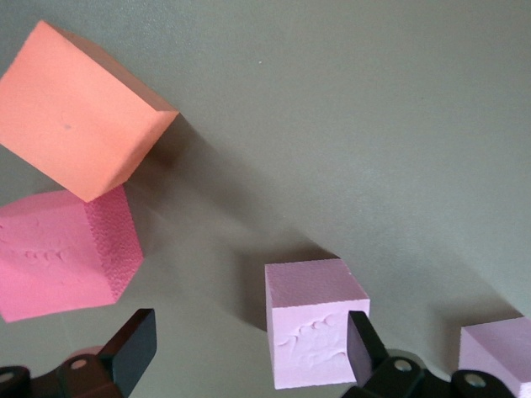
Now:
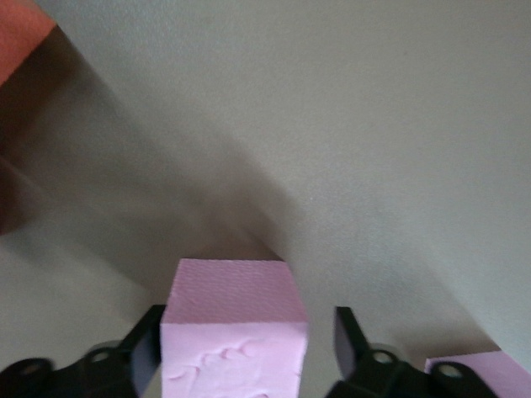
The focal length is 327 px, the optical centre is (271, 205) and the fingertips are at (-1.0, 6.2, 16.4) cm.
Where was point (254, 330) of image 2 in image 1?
[332, 308]
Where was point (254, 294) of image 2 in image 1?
[326, 284]
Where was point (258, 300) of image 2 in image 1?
[330, 287]
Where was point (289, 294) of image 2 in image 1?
[352, 282]
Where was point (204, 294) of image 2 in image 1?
[291, 287]
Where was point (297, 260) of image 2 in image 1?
[353, 257]
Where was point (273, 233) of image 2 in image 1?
[332, 239]
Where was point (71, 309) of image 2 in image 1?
[191, 307]
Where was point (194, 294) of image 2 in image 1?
[285, 287]
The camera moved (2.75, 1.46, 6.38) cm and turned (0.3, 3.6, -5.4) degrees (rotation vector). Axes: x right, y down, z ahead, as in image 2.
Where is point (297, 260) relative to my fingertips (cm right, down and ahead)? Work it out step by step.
In image 1: (353, 257)
Lens distortion: small
Without the rotation = (353, 257) rotated by (-0.3, -3.6, 5.4) degrees = (326, 264)
Parallax in x = 326 - 297 = 29 px
Pixels from centre = 326 - 271 = 55 px
Depth = (focal length * move right - pixels from centre * move ahead) / parallax = (327 * 2.75 - 55 * 6.38) / 29 = (899.25 - 350.9) / 29 = 548.35 / 29 = 18.9 cm
Right of the camera = (x - centre x) * depth / focal length = (297 - 271) * 18.9 / 327 = 1.5 cm
Down from the camera = (y - centre y) * depth / focal length = (260 - 205) * 18.9 / 327 = 3.2 cm
Offset = (right, down, depth) - fingertips = (1.5, 3.2, 18.9) - (-1.0, 6.2, 16.4) = (2.5, -3.0, 2.5) cm
Between the fingers? no
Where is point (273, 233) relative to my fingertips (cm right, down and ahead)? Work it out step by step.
In image 1: (332, 239)
Lens distortion: small
Without the rotation = (332, 239) rotated by (-0.3, -3.6, 5.4) degrees = (308, 245)
Parallax in x = 308 - 273 = 35 px
Pixels from centre = 308 - 271 = 37 px
Depth = (focal length * move right - pixels from centre * move ahead) / parallax = (327 * 2.75 - 37 * 6.38) / 35 = (899.25 - 236.06) / 35 = 663.19 / 35 = 18.9 cm
Right of the camera = (x - centre x) * depth / focal length = (273 - 271) * 18.9 / 327 = 0.1 cm
Down from the camera = (y - centre y) * depth / focal length = (233 - 205) * 18.9 / 327 = 1.6 cm
Offset = (right, down, depth) - fingertips = (0.1, 1.6, 18.9) - (-1.0, 6.2, 16.4) = (1.1, -4.6, 2.5) cm
Between the fingers? no
